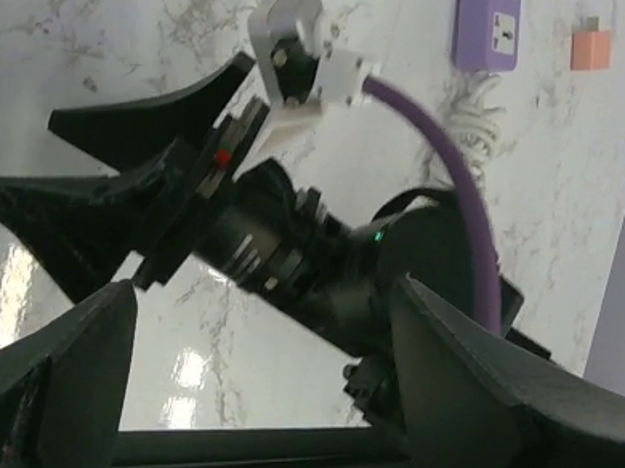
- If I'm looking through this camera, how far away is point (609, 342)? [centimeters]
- 92.3 cm.
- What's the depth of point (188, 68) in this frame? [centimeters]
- 40.5 cm.
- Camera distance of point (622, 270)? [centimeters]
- 92.5 cm.
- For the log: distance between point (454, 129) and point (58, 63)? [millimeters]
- 350 mm.
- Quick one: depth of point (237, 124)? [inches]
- 10.4 in.
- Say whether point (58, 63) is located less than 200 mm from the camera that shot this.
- No.
